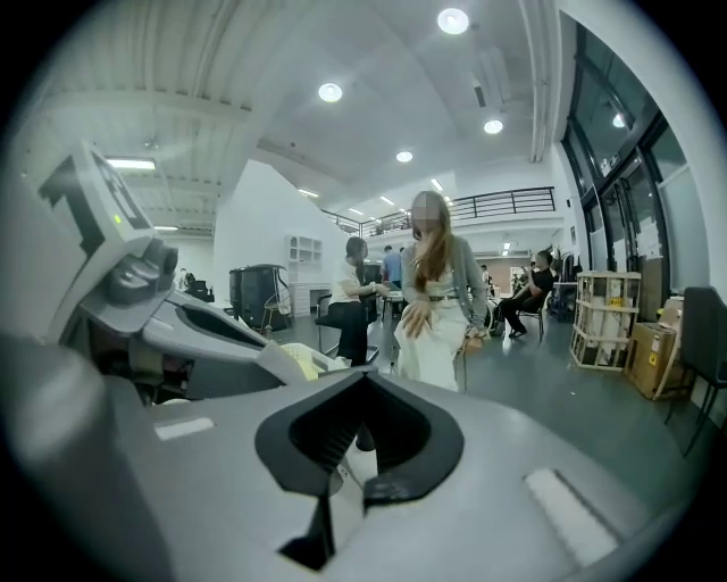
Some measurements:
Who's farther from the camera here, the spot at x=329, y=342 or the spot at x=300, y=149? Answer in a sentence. That's the spot at x=300, y=149.
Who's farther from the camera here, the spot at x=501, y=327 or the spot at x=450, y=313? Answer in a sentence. That's the spot at x=501, y=327.
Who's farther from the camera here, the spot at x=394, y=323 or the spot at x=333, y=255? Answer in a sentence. That's the spot at x=333, y=255.
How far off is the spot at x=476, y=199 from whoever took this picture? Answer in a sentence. The spot at x=476, y=199 sits about 4.69m away.
